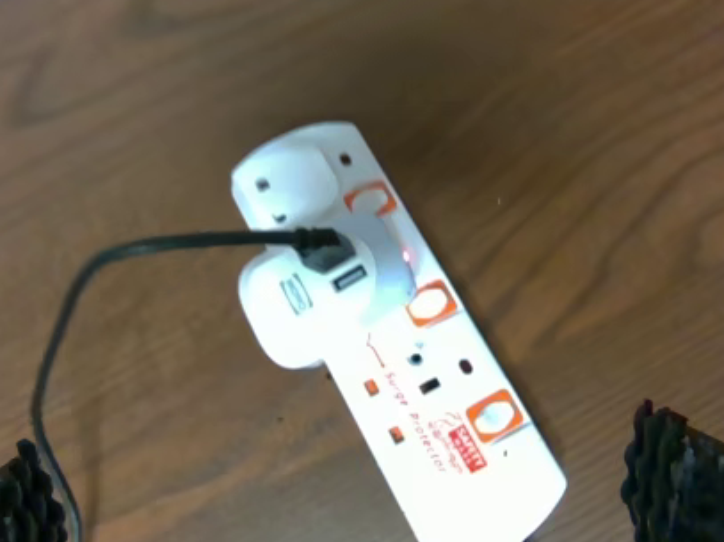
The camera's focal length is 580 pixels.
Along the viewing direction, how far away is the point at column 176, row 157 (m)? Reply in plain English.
The estimated depth of the point at column 176, row 157 from the camera is 0.313 m.
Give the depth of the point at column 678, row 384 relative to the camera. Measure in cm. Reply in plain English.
The depth of the point at column 678, row 384 is 25.6 cm.
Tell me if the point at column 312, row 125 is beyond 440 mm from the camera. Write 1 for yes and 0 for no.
0
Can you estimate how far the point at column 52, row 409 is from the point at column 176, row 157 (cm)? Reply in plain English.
The point at column 176, row 157 and the point at column 52, row 409 sit about 15.2 cm from each other.
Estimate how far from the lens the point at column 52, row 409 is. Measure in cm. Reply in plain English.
The point at column 52, row 409 is at a depth of 29.6 cm.
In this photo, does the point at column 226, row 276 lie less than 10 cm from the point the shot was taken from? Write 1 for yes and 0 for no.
0
